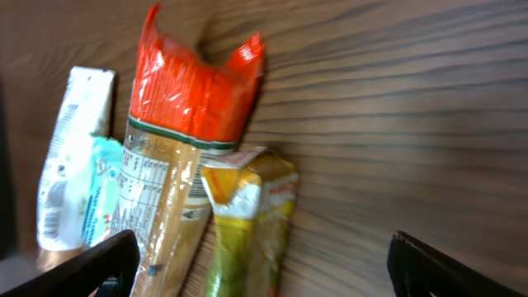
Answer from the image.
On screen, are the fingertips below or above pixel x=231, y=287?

above

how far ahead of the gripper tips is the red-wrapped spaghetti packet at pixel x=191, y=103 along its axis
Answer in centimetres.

8.1

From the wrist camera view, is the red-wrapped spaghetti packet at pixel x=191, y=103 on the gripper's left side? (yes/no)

yes

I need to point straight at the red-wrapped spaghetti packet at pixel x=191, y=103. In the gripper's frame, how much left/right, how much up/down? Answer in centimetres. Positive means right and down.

[-4.1, -2.9]

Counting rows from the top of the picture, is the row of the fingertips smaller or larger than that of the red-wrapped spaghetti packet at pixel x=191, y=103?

larger

